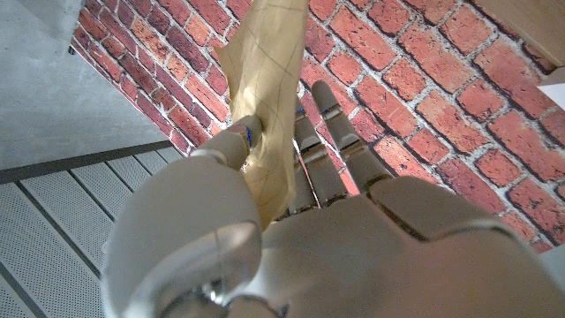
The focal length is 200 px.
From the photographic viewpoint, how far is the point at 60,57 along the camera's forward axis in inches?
33.78

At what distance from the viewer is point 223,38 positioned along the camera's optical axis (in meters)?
0.614

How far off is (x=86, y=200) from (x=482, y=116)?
1729 millimetres

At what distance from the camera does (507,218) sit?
1.632ft

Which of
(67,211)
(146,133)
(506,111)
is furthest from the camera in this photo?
(146,133)

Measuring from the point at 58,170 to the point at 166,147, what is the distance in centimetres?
76.4

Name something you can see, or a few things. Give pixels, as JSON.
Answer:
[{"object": "paper", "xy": [269, 88]}]

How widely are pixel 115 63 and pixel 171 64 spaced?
26.9 cm

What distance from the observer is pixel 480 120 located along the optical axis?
47.2cm

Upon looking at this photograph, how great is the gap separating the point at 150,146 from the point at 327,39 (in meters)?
1.732

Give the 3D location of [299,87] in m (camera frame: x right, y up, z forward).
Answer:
(0.064, 0.208, 0.579)

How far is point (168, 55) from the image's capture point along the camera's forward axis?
69.1 centimetres

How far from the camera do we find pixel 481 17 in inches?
16.99

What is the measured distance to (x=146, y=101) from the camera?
0.750 m

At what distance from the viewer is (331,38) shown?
524mm

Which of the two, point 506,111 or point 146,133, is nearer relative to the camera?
point 506,111

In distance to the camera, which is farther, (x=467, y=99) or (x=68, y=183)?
(x=68, y=183)

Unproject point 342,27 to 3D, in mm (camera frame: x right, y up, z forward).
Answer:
(169, 325, 512)
